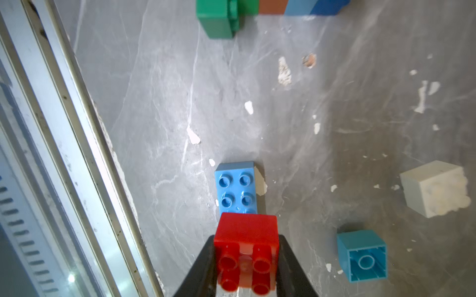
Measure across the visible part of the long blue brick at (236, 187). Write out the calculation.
True span ≈ 3.2 cm
Opposite edges: (216, 189), (255, 187)
Span in pixels = √((255 − 216)² + (189 − 187)²) = 39 px
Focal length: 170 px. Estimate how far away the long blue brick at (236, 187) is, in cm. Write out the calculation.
Distance = focal length × true span / span in pixels = 170 × 3.2 / 39 = 13.9 cm
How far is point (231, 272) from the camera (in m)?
0.083
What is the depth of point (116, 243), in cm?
16.9
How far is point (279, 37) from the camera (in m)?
0.132
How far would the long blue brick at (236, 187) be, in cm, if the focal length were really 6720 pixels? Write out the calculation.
Distance = focal length × true span / span in pixels = 6720 × 3.2 / 39 = 551.4 cm
